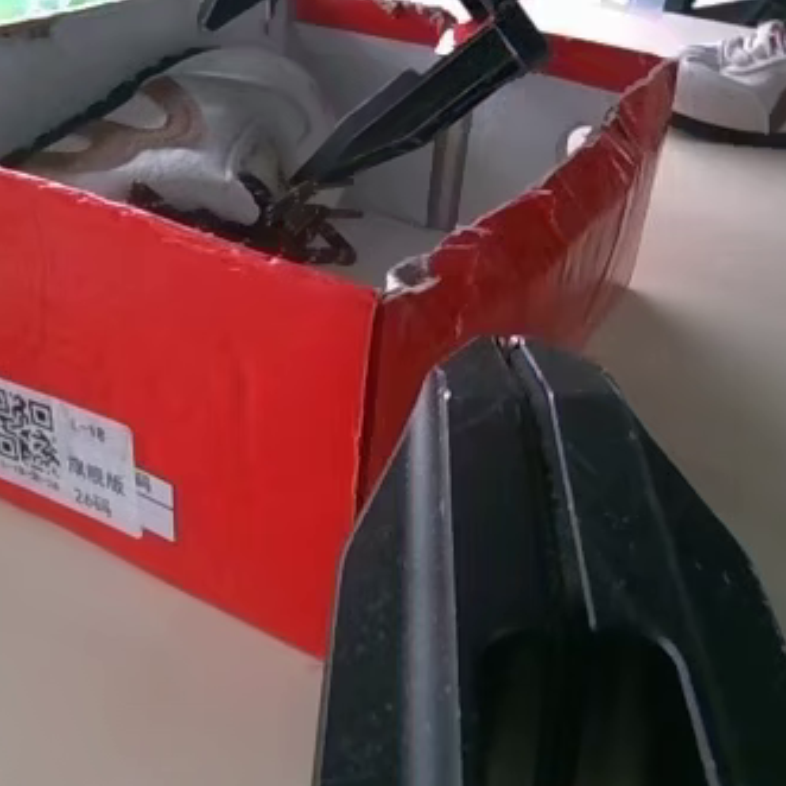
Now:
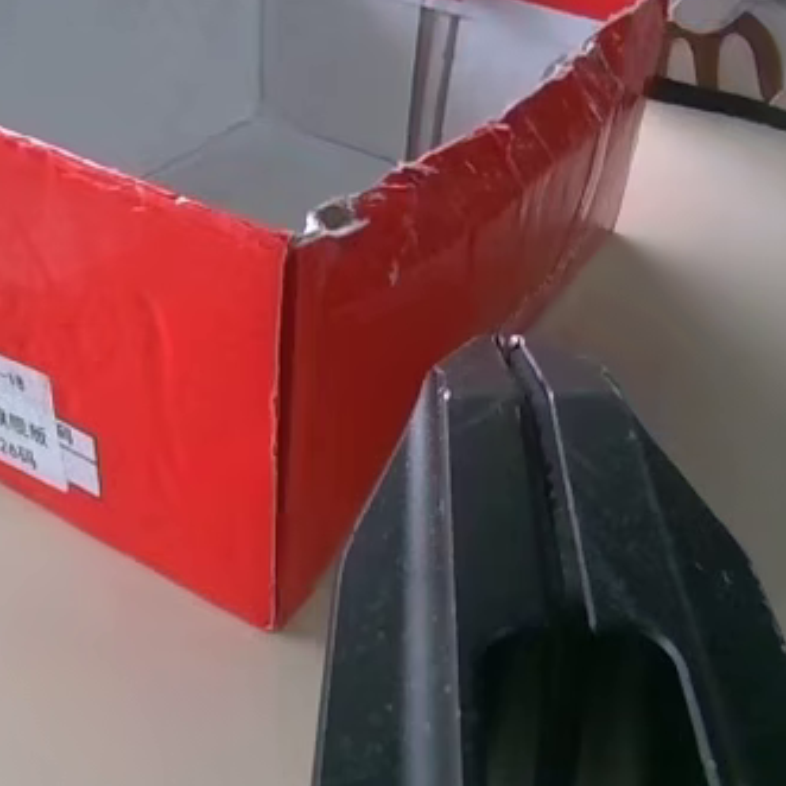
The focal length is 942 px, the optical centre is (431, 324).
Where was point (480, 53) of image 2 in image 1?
[497, 121]
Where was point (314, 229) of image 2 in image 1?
[396, 285]
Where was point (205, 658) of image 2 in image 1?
[279, 695]
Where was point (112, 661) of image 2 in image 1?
[191, 698]
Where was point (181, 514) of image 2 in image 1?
[255, 556]
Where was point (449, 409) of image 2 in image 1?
on the gripper
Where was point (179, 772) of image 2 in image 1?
out of view
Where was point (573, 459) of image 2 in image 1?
on the gripper
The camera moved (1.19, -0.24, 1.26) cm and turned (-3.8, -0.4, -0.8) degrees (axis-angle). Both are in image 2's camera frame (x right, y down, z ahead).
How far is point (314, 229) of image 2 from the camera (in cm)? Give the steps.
In image 1: (396, 285)
Lens distortion: small
Without the rotation = (396, 285) rotated by (3.8, 0.4, 0.8) degrees = (403, 222)
Disparity in x = 403 - 314 = 89 px
Pixels from centre = 403 - 431 = -28 px
Depth = (focal length · move right - pixels from centre · move ahead) / disparity = (942 · 1.19 - (-28) · 1.26) / 89 = (1120.98 - (-35.28)) / 89 = 1156.26 / 89 = 13.0 cm
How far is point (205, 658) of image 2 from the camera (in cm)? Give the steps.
In image 1: (279, 695)
Lens distortion: small
Without the rotation = (279, 695) rotated by (3.8, 0.4, 0.8) degrees = (285, 622)
Disparity in x = 285 - 205 = 80 px
Pixels from centre = 285 - 431 = -146 px
Depth = (focal length · move right - pixels from centre · move ahead) / disparity = (942 · 1.19 - (-146) · 1.26) / 80 = (1120.98 - (-183.96)) / 80 = 1304.94 / 80 = 16.3 cm
